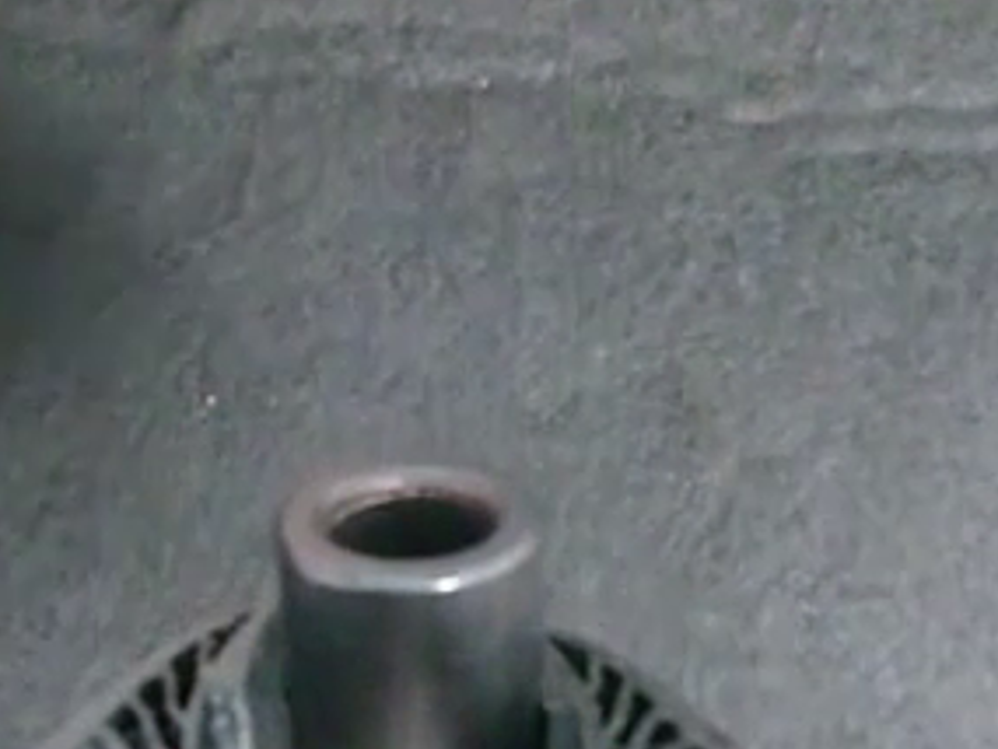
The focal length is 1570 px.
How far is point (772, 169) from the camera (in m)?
0.234
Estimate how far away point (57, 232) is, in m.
0.229
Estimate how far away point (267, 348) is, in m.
0.229
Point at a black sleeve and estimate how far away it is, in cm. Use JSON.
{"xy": [411, 712], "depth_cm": 11.9}
